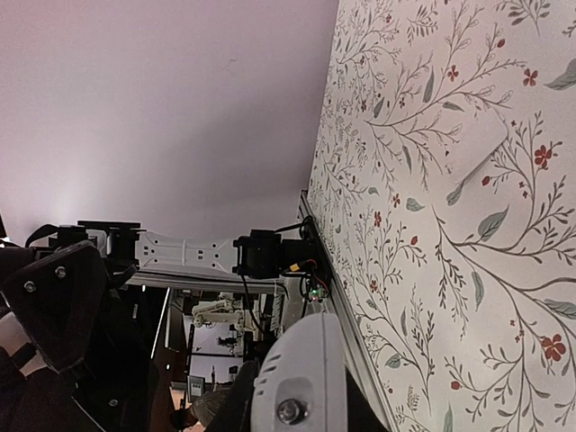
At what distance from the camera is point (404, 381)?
0.246 meters

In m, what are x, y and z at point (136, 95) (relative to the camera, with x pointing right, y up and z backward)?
(-0.347, 0.269, -0.603)

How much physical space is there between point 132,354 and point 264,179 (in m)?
0.593

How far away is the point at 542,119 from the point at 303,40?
0.578 meters

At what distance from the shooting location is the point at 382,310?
310 millimetres

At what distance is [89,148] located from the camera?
63.8 cm

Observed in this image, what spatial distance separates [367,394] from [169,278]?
2.160ft

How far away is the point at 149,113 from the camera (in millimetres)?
627

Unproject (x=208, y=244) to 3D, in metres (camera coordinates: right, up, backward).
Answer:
(-0.142, -0.052, -0.524)

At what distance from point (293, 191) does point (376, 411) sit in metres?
0.559

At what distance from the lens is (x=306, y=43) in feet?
1.960

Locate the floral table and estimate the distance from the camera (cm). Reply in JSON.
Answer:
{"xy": [468, 271], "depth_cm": 18.9}

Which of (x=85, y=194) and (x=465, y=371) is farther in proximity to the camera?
(x=85, y=194)

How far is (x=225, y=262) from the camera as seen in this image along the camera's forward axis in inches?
20.68

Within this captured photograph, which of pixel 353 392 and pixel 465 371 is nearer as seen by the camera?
pixel 353 392

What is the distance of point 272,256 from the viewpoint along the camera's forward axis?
537 mm

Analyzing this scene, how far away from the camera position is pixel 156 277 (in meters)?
0.799

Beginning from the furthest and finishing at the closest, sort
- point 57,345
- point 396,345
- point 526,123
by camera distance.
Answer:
point 396,345
point 526,123
point 57,345
